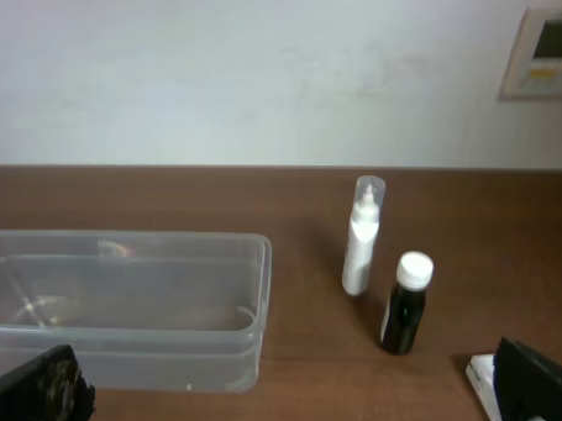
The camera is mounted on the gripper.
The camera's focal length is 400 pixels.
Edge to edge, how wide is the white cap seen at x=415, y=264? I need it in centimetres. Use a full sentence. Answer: From the image, the width of the white cap seen at x=415, y=264 is estimated at 3.0 centimeters.
